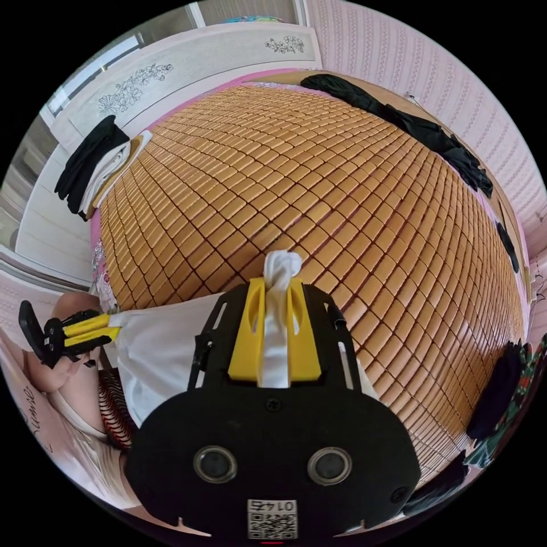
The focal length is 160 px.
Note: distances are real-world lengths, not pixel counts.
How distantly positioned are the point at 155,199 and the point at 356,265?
385 mm

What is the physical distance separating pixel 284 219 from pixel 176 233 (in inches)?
6.75

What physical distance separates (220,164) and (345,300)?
1.063ft

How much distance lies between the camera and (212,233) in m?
0.214

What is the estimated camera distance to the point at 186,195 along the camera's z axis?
0.786 feet

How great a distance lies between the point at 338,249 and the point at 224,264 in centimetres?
14.9

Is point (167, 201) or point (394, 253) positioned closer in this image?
point (394, 253)

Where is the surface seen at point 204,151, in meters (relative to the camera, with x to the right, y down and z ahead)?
(-0.161, -0.291, 0.273)

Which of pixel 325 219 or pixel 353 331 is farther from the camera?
pixel 325 219

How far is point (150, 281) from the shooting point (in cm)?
20.6

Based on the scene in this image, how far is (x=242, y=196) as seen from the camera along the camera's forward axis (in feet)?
0.743

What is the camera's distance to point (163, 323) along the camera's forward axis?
0.189 metres

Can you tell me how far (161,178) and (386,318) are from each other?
49.9 centimetres

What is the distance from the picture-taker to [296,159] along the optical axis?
9.45 inches

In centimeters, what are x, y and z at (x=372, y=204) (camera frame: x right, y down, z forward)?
(15.7, -12.1, 21.0)

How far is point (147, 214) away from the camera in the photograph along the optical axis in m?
0.243

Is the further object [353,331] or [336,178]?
[336,178]

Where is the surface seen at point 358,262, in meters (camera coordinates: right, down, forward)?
(0.109, -0.023, 0.191)

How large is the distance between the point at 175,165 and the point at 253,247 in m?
0.313

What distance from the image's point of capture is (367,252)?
19.3cm

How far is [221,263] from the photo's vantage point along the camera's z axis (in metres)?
0.202
